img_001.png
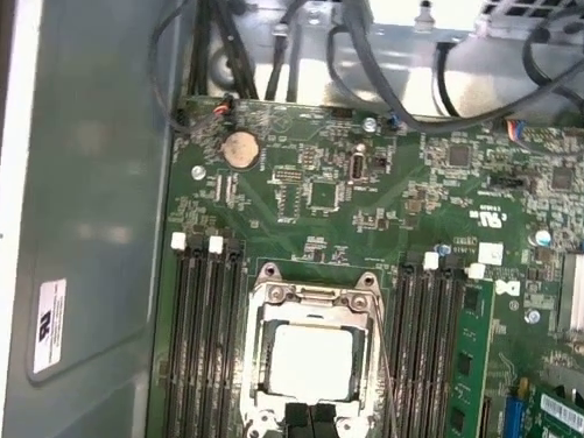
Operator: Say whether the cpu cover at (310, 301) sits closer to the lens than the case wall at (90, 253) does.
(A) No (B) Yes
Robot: A
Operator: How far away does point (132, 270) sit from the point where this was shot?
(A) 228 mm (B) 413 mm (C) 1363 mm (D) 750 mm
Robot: A
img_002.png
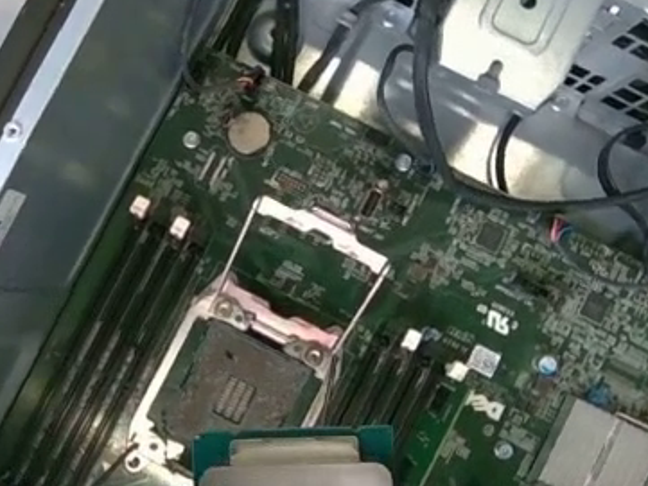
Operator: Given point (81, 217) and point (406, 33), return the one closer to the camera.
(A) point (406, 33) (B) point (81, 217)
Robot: B
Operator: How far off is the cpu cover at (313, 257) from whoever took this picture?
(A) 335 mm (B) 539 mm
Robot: A
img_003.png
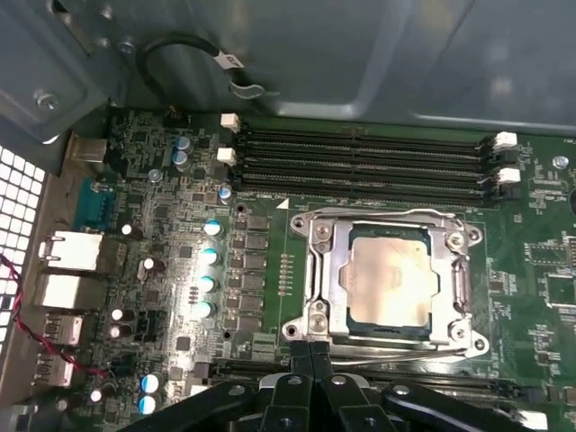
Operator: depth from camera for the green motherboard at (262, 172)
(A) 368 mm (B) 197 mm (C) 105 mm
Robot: B
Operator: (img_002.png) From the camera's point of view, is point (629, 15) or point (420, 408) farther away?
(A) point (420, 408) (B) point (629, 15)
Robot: A
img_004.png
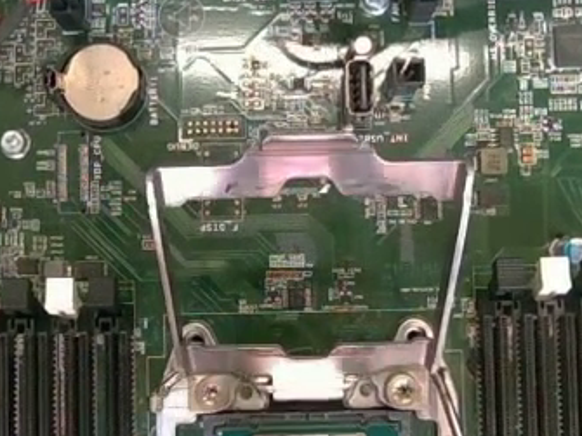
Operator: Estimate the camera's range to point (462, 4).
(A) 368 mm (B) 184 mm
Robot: B
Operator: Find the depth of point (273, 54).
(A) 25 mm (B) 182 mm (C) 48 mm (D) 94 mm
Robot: B
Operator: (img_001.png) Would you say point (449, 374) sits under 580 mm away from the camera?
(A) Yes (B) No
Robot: A
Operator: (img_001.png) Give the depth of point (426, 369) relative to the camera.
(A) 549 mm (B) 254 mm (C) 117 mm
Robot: B
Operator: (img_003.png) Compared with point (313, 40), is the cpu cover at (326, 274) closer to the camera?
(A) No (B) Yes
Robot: A
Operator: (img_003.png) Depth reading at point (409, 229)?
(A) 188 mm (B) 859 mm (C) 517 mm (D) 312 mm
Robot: A
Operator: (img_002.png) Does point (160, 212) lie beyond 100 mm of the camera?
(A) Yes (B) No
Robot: A
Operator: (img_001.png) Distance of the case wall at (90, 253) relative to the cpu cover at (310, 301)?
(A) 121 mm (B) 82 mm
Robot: A
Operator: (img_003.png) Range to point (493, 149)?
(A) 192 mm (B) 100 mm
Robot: A
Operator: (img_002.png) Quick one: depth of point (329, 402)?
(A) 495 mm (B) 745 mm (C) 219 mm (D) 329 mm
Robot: D
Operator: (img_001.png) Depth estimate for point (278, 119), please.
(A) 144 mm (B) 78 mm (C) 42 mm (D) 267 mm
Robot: D
